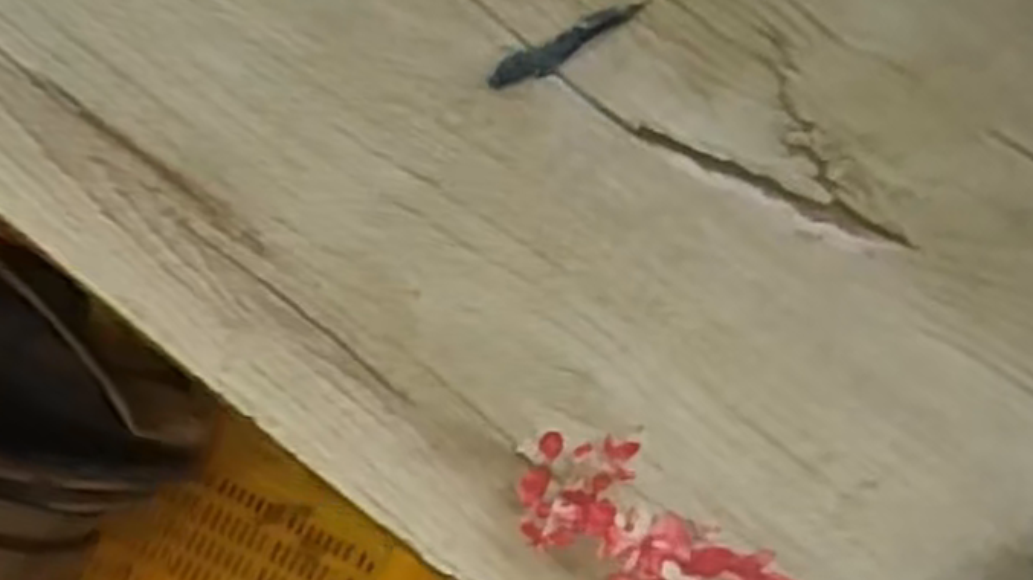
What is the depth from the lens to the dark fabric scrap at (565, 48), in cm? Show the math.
Edge pixels: (487, 84), (647, 3)
Real size across the view ≈ 5.1 cm
Size in pixels = sqrt((647 - 487)^2 + (84 - 3)^2) = 179 px
Focal length ≈ 1210 px
Depth = focal length * real size / size in pixels = 1210 * 5.1 / 179 = 34.5 cm
